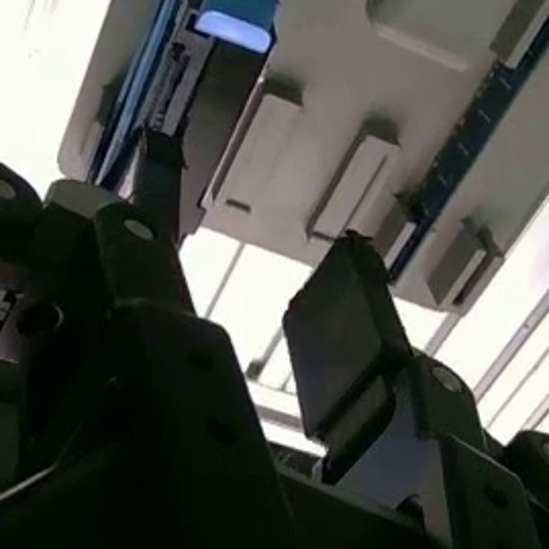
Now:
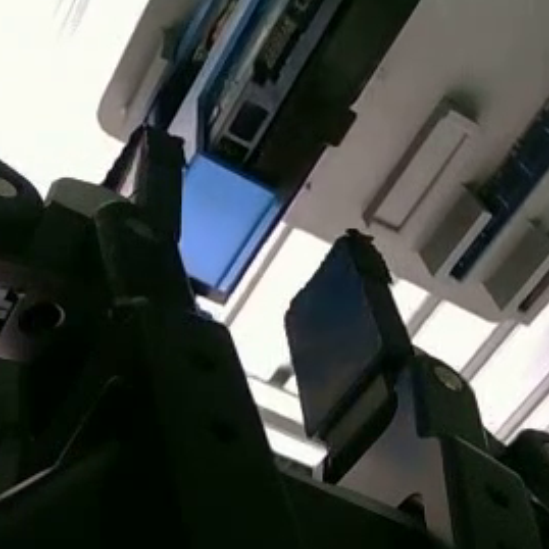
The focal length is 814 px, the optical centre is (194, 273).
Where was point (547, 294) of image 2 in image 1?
[477, 290]
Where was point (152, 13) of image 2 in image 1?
[93, 71]
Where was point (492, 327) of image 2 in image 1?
[442, 318]
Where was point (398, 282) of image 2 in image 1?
hidden
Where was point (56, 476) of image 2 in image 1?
on the gripper
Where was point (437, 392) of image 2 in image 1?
on the gripper
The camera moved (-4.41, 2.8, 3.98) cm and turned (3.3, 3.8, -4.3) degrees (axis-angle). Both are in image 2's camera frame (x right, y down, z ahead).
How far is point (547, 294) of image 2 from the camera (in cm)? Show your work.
Match in image 1: (477, 290)
Lens distortion: small
With the camera's turn undone = (477, 290) rotated by (-3.3, -3.8, 4.3) degrees = (415, 355)
Disparity in x = 415 - 547 = -132 px
Pixels from centre = 415 - 194 = 221 px
Depth = (focal length * move right - pixels from centre * move ahead) / disparity = (814 * (-4.41) - 221 * 3.98) / (-132) = (-3589.74 - 879.58) / (-132) = -4469.32 / (-132) = 33.9 cm
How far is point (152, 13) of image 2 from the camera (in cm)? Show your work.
Match in image 1: (93, 71)
Lens distortion: small
With the camera's turn undone = (93, 71) rotated by (-3.3, -3.8, 4.3) degrees = (53, 109)
Disparity in x = 53 - 152 = -99 px
Pixels from centre = 53 - 194 = -141 px
Depth = (focal length * move right - pixels from centre * move ahead) / disparity = (814 * (-4.41) - (-141) * 3.98) / (-99) = (-3589.74 - (-561.18)) / (-99) = -3028.56 / (-99) = 30.6 cm
